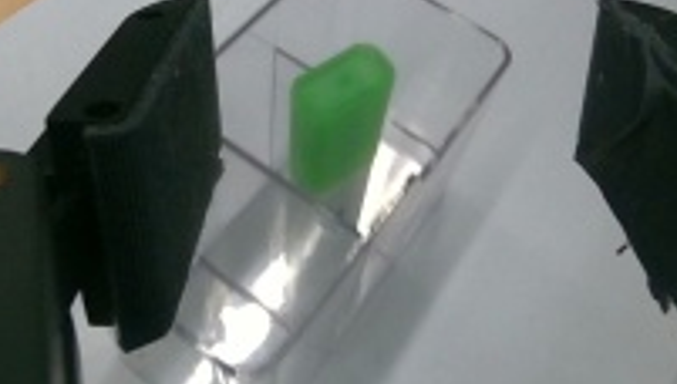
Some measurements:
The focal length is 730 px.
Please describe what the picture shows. The picture shows a green rounded block in a clear, divided plastic container on a pale surface, with dark gripper fingers on either side.
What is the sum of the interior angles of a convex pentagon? The interior angles of a convex pentagon sum to 540 degrees.
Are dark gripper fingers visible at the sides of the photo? Yes, they are visible.
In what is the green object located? In a clear plastic container.
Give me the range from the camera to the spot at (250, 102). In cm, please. 22.6
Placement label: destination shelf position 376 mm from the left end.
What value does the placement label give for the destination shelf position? 376 mm
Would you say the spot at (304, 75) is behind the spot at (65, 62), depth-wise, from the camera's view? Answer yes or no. No.
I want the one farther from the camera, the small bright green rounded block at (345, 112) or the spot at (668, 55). small bright green rounded block at (345, 112)
